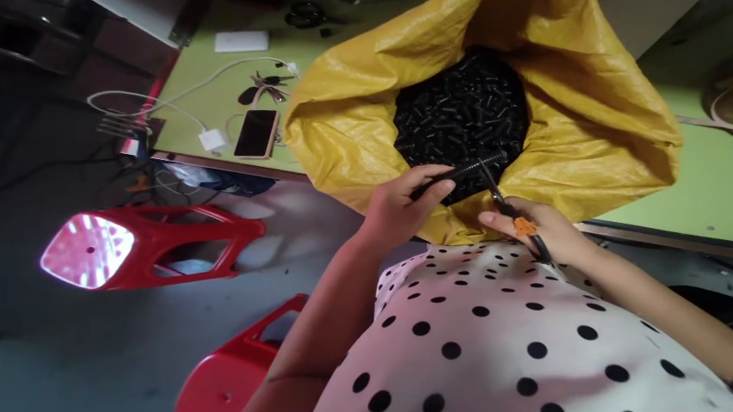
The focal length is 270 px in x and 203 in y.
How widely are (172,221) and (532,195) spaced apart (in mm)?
2001

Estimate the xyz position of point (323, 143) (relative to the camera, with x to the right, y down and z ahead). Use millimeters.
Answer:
(-54, -115, 405)

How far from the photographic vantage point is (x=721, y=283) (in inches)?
37.79

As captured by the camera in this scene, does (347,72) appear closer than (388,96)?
Yes

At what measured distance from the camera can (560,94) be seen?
333 millimetres

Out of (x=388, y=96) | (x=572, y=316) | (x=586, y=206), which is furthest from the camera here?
(x=388, y=96)

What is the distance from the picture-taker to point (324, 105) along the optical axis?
0.412m

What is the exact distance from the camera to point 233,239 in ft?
5.706

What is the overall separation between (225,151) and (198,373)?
97.7cm

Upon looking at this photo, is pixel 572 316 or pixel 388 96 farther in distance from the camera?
pixel 388 96

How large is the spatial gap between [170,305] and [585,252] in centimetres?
212.3

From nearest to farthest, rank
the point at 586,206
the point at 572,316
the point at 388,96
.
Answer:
the point at 572,316
the point at 586,206
the point at 388,96

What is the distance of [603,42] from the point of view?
0.244 meters

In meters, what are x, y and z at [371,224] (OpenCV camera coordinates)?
(0.007, 0.024, 0.291)

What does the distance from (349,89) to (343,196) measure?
18.6 cm

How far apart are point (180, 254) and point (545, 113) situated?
228.3 cm

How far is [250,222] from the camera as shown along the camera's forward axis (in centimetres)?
174.0

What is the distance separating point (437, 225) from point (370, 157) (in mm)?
171

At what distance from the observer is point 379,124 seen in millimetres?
423

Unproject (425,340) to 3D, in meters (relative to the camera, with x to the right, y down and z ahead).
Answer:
(0.039, 0.117, 0.181)

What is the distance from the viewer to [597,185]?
0.334 meters

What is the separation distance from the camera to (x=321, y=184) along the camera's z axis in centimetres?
41.2

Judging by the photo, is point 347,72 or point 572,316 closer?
point 572,316
